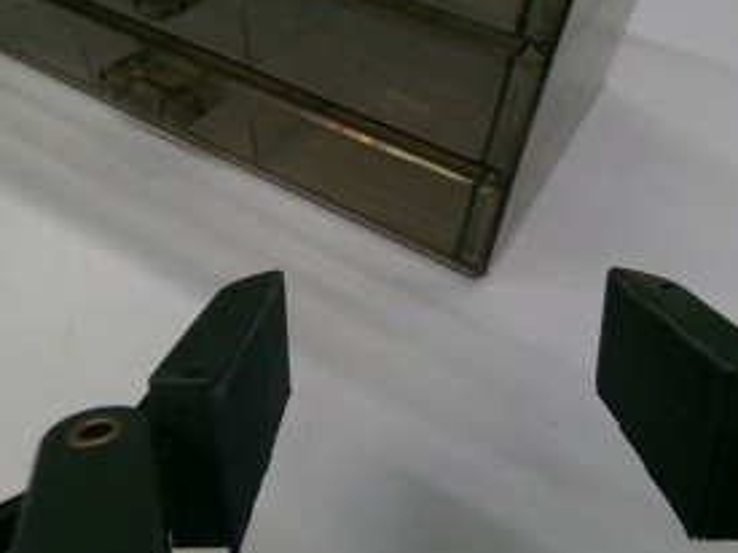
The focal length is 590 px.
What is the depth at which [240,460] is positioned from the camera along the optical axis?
7.2 centimetres

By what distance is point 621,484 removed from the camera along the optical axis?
0.434 ft

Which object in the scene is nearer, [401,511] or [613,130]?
[401,511]

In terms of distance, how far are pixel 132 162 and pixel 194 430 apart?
149 millimetres

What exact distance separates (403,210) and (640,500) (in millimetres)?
94

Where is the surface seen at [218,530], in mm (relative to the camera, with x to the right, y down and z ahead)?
(-17, 30, 69)

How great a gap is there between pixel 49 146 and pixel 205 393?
165mm

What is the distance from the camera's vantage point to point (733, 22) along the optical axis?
0.945 ft

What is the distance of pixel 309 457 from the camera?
133mm

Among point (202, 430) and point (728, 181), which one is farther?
point (728, 181)

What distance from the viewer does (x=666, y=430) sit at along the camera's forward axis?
7.5 centimetres

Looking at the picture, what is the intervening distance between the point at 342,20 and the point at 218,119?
0.062 m

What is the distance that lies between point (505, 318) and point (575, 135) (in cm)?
9.5

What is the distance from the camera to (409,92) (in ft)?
0.457

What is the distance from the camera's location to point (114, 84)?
0.606 ft

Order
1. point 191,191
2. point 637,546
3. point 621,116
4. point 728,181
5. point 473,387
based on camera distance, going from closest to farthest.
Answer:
point 637,546 → point 473,387 → point 191,191 → point 728,181 → point 621,116

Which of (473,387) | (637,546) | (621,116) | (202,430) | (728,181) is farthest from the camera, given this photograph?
(621,116)

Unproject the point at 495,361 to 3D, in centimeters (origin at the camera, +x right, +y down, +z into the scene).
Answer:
(3.3, 2.2, 15.2)

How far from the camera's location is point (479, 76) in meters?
0.126

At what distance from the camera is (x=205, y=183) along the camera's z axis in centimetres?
18.8

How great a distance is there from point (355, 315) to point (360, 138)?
0.156ft

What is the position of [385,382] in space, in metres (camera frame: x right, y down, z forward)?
(0.004, 0.027, 0.147)

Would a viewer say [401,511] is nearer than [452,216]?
Yes
